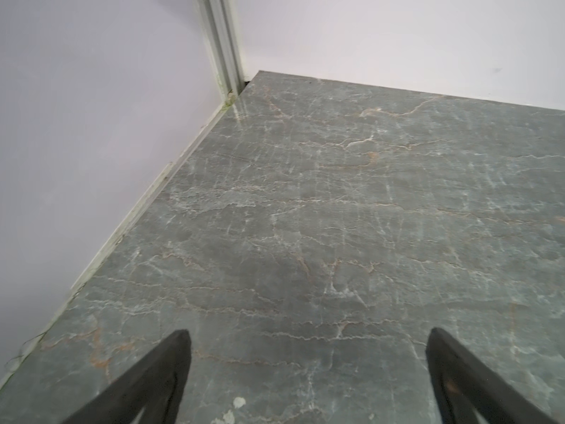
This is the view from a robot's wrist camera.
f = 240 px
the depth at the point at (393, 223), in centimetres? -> about 22.2 centimetres
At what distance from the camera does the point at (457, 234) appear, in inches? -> about 8.2 inches
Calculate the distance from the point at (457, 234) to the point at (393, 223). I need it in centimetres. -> about 5.7 centimetres
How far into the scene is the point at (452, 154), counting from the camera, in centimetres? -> about 26.3 centimetres
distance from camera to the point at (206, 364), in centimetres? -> about 17.6 centimetres
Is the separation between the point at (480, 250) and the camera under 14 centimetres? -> no
